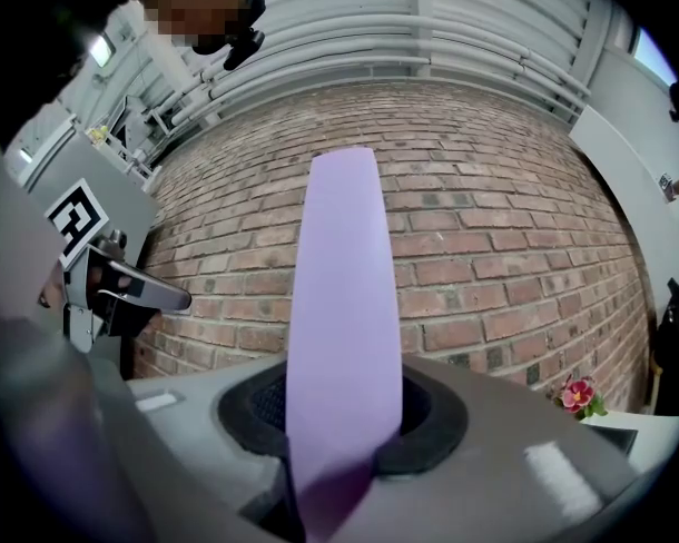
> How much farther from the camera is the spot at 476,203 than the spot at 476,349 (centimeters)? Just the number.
9.0
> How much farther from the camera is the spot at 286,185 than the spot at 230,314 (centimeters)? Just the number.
10.3
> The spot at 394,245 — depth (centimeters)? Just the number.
32.8
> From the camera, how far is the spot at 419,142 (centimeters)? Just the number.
42.6
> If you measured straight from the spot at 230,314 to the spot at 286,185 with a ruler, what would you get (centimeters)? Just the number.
37.6
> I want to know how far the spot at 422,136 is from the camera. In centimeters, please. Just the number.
43.7
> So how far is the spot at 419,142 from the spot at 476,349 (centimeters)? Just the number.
58.5
